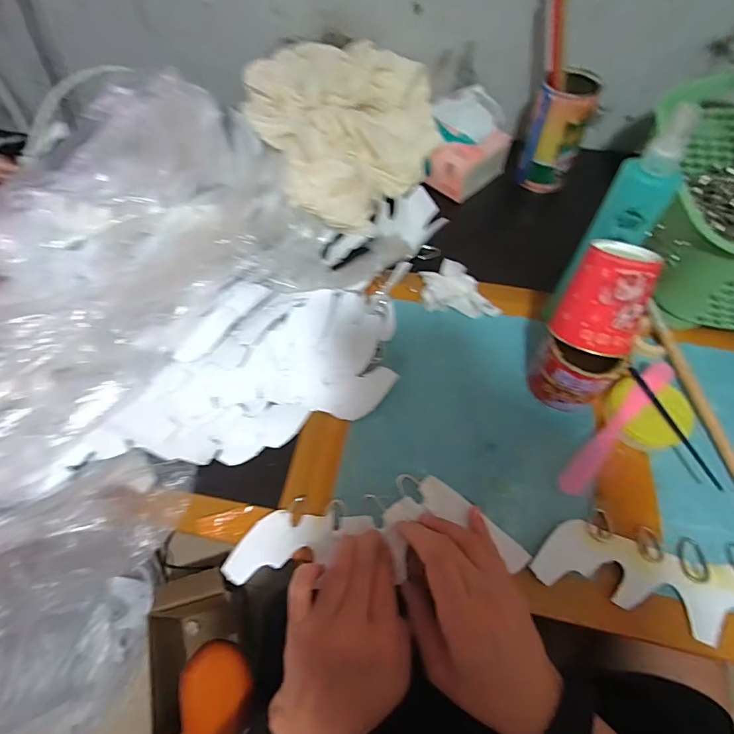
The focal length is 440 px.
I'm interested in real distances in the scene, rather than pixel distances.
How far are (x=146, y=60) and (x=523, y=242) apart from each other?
0.627 metres

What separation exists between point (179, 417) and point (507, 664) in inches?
12.07

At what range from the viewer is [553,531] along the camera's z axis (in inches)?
14.05

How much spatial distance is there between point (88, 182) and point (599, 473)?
0.528 metres

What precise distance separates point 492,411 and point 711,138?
43.0 cm

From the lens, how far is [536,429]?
1.298 ft

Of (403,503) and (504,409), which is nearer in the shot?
(403,503)

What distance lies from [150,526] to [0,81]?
2.668ft

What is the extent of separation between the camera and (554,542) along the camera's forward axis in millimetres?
352

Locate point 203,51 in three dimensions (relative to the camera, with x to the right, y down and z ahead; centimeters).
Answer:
(-23.6, -45.7, 64.2)

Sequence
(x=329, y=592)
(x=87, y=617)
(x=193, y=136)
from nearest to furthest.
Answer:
1. (x=329, y=592)
2. (x=193, y=136)
3. (x=87, y=617)

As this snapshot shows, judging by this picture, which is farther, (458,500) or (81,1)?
(81,1)

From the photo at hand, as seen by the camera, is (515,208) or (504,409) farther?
(515,208)

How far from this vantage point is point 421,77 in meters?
0.582

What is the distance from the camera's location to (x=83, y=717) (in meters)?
0.858

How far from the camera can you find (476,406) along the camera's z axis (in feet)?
1.357

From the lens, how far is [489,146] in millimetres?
551

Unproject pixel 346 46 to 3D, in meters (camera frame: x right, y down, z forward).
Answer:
(-0.026, -0.414, 0.572)

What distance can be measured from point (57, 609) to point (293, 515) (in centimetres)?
79.0

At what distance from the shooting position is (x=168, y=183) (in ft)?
1.459

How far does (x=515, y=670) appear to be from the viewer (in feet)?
0.922

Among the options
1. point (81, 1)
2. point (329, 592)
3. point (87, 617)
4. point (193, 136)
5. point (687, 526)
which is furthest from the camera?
point (87, 617)

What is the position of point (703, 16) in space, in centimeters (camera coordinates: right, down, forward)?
(36.3, -37.8, 47.8)
